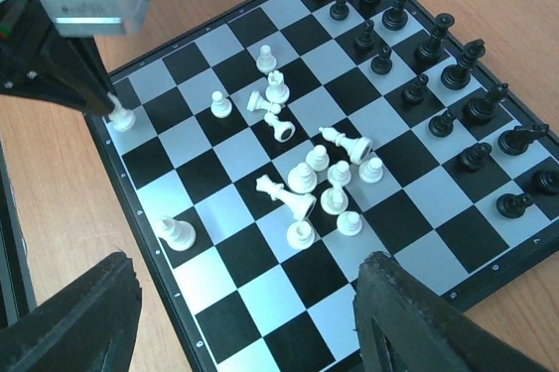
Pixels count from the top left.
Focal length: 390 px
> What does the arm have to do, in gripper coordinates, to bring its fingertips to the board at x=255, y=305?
0.6 centimeters to the right, 12.9 centimeters down, 10.1 centimeters forward
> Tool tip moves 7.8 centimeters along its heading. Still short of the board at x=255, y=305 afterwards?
yes
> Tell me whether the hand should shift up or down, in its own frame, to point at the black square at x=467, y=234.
down
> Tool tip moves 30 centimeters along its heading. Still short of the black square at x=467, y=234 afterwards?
no
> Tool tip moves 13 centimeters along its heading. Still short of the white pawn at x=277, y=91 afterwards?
yes
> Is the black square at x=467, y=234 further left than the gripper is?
no
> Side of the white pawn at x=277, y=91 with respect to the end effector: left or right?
right
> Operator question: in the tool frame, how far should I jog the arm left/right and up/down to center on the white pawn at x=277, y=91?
2.2 centimeters to the right, 2.4 centimeters down
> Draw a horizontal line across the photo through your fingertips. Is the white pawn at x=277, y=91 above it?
yes
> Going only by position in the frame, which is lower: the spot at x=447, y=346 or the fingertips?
the spot at x=447, y=346
